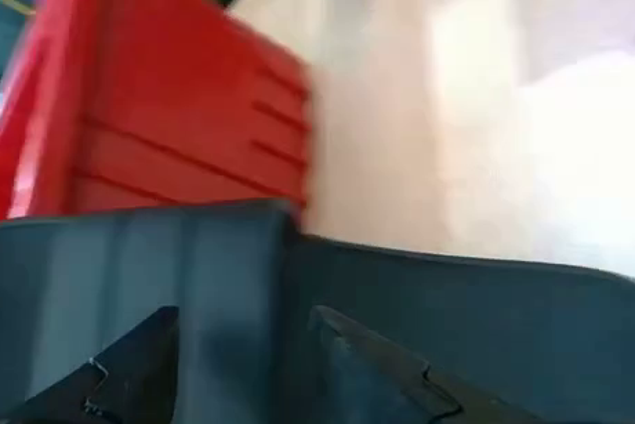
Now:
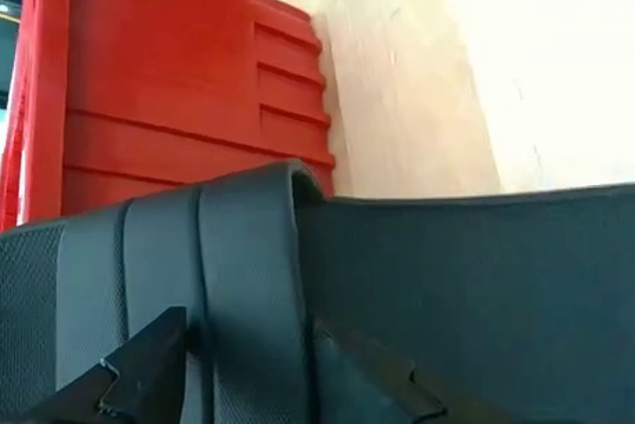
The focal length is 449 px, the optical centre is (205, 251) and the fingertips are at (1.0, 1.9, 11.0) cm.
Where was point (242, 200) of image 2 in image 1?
[231, 227]
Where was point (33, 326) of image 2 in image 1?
[20, 316]
